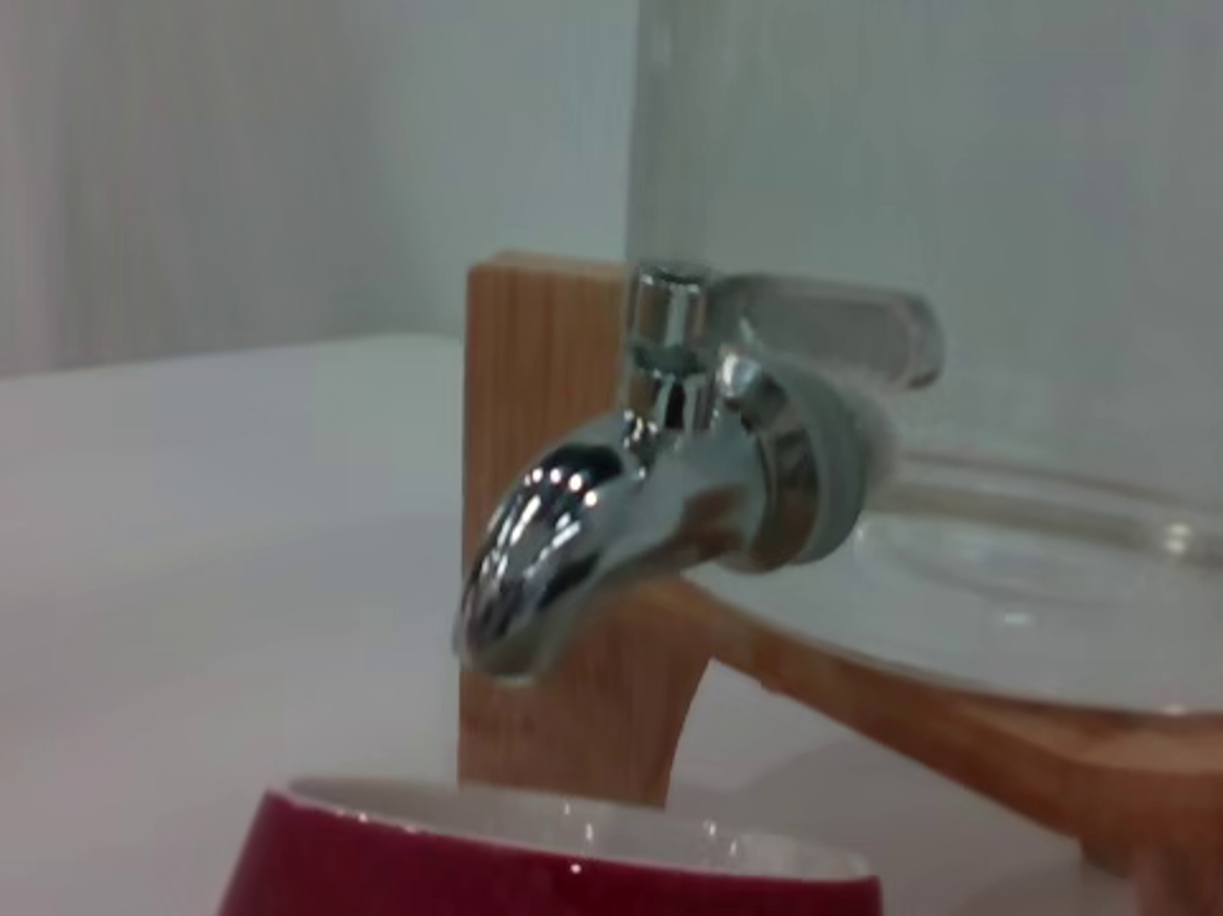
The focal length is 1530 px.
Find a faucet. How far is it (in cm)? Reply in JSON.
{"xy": [640, 485], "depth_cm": 21.6}
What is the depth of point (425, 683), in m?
0.432
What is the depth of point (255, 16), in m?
0.890
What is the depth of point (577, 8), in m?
0.650
